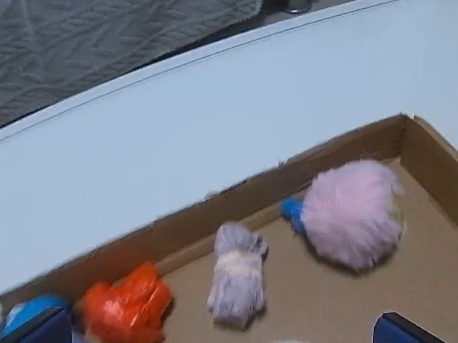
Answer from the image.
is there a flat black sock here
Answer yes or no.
No.

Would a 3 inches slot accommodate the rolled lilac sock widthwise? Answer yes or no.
Yes.

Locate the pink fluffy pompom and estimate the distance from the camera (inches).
353,223, 10.6 inches

